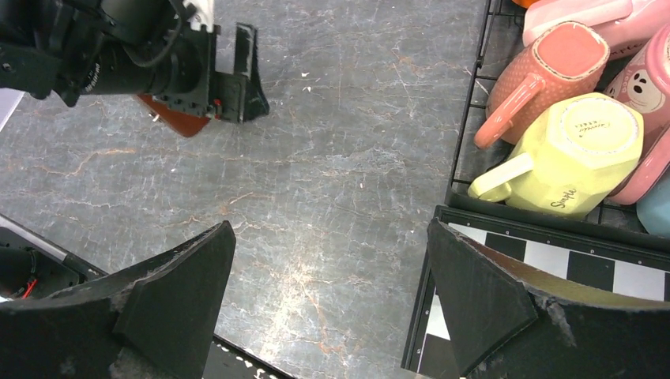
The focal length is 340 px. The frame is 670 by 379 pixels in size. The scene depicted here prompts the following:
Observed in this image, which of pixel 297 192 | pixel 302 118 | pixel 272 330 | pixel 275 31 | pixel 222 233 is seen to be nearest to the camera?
pixel 222 233

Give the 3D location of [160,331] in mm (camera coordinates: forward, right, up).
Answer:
(86, -44, -36)

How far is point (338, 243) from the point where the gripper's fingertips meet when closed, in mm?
249

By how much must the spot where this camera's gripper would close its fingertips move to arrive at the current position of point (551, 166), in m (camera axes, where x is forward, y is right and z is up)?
(0.101, 0.163, 0.035)

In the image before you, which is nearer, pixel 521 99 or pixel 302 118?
pixel 521 99

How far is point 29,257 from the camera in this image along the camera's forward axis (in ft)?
1.526

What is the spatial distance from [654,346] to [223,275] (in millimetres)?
123

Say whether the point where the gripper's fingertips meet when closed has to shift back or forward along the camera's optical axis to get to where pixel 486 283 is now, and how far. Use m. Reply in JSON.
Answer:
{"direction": "back", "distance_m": 0.058}

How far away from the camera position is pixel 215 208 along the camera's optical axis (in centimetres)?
44.4

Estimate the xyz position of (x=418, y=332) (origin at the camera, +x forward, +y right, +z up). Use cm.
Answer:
(31.6, 7.9, -13.1)

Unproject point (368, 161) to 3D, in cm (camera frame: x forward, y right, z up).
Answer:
(41.5, 4.3, 3.5)

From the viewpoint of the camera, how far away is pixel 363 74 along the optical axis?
17.77 inches

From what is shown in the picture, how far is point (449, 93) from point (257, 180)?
263 millimetres

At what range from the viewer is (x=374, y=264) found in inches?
14.90

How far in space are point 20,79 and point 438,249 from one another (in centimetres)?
27.9

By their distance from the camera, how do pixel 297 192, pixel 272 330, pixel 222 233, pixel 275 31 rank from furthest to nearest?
pixel 275 31 → pixel 297 192 → pixel 272 330 → pixel 222 233

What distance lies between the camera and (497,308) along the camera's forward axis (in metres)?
0.086

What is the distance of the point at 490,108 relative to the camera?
0.348 meters

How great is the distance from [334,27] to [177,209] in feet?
1.099

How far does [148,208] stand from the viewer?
46.9 cm

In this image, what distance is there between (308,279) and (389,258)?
9.5 centimetres

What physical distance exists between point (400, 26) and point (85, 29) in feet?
1.192

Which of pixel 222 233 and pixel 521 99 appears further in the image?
pixel 521 99

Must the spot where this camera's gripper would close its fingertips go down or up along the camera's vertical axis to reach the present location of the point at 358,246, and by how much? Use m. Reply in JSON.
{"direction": "down", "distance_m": 0.047}

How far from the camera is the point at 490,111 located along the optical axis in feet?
1.143

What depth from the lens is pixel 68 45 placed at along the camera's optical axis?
0.778ft

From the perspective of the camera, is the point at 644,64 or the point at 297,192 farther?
the point at 297,192
